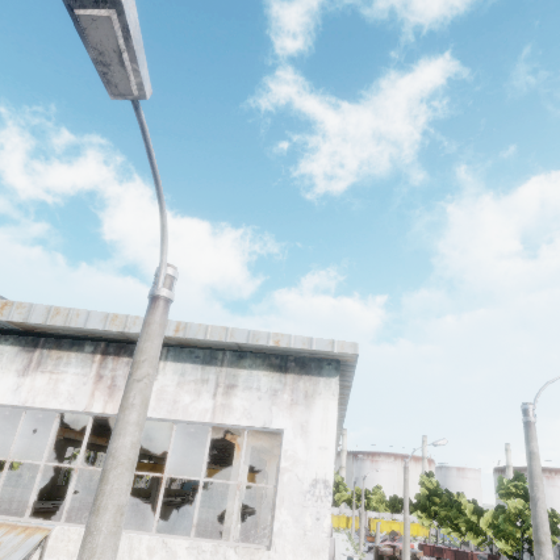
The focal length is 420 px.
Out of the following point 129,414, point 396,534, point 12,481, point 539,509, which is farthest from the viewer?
point 396,534

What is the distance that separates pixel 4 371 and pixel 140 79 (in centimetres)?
1070

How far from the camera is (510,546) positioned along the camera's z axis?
110ft

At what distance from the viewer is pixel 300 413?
33.5ft

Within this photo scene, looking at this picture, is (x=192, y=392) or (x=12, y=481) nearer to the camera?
(x=192, y=392)

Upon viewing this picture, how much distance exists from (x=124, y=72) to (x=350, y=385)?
1114 centimetres

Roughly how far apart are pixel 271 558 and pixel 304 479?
178 centimetres

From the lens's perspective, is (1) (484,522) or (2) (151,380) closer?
(2) (151,380)

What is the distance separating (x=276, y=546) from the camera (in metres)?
8.90

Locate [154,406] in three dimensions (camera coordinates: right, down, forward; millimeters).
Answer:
(-3187, 3342, 10702)

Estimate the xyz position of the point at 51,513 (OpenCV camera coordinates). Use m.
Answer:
(-15.14, 15.79, 27.60)

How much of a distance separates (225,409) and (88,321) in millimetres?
4345

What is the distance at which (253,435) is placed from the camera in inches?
577

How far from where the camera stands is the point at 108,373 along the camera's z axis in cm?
1127

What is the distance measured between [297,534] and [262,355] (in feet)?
14.1

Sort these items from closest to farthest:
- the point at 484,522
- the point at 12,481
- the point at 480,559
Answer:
the point at 12,481 < the point at 484,522 < the point at 480,559

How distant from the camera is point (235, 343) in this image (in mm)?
10731

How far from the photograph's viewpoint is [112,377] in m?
11.2

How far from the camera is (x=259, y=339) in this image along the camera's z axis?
1059 cm

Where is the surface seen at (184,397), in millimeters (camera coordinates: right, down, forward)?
(-2426, 3121, 10734)

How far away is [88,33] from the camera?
374cm

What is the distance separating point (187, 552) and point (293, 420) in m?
3.75
